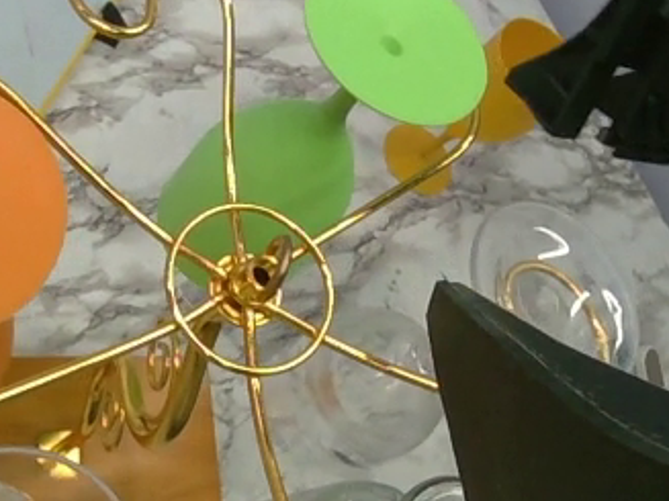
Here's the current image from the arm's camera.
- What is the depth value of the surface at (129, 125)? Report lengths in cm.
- 62.4 centimeters
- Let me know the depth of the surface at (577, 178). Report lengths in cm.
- 87.5 centimeters
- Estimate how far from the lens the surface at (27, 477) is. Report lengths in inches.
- 7.5 inches
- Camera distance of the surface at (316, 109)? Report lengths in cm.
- 33.6 centimeters
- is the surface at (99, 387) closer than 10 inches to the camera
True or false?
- false
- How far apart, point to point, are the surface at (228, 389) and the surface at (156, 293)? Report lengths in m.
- 0.087 meters
